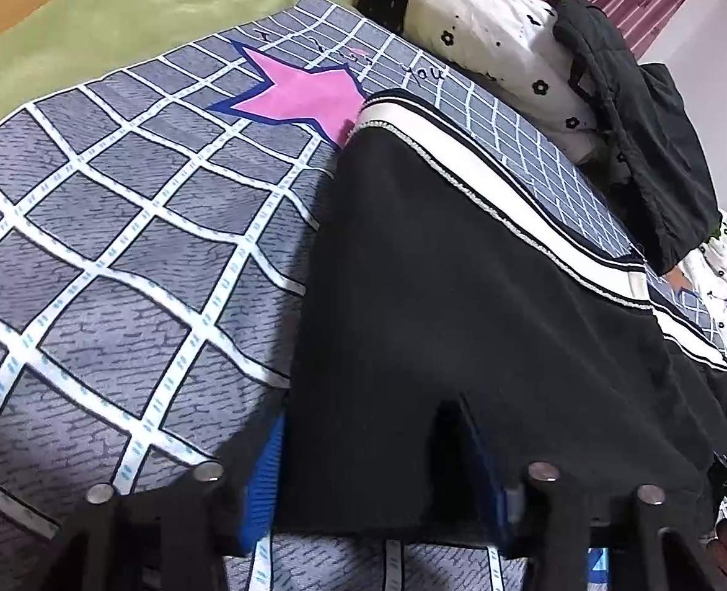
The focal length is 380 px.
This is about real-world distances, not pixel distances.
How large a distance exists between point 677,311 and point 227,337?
1.664 ft

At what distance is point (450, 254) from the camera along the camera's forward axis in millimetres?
170

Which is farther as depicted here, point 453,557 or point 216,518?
point 453,557

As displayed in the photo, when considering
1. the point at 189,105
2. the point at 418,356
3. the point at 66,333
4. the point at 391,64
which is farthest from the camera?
the point at 391,64

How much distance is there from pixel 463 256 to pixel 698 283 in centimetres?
101.4

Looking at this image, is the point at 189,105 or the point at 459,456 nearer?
the point at 459,456

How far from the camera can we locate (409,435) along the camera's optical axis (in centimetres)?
10.6

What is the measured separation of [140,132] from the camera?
5.67 inches

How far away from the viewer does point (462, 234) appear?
7.36 inches

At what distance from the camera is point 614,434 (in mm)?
152

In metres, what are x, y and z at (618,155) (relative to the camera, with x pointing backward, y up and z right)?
(-0.543, 0.255, 0.458)

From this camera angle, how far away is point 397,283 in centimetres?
14.0

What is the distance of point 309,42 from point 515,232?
28.5cm

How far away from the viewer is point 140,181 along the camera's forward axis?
5.14 inches

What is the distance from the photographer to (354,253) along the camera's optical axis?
0.137 meters

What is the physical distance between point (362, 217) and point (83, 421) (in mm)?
121

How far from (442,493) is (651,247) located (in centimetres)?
65.0

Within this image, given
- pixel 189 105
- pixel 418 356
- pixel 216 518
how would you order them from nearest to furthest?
pixel 216 518, pixel 418 356, pixel 189 105

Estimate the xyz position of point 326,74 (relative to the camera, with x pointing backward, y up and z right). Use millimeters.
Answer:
(-288, 190, -33)

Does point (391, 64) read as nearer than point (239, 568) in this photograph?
No

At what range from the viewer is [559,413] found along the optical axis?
14.8cm

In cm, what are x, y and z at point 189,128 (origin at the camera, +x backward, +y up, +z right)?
(-16.5, 8.4, -8.8)

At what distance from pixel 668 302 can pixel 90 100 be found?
565 mm
